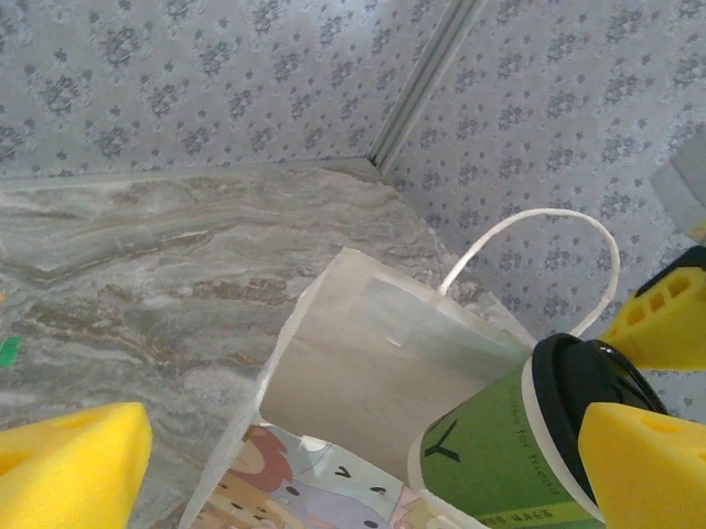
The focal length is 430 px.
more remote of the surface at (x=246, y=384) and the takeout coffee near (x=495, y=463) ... the surface at (x=246, y=384)
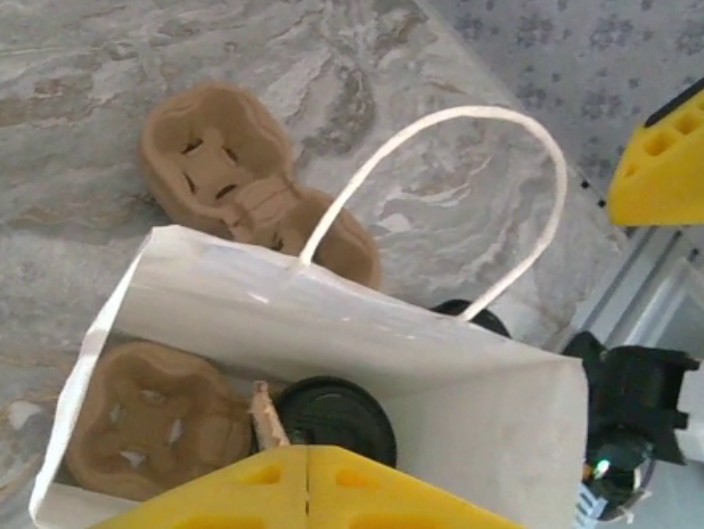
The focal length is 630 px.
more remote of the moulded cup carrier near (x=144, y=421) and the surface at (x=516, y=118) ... the moulded cup carrier near (x=144, y=421)
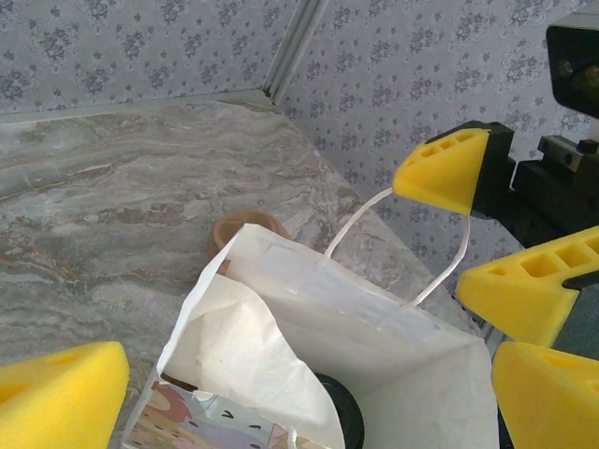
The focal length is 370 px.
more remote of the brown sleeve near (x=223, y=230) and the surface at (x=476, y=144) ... the brown sleeve near (x=223, y=230)
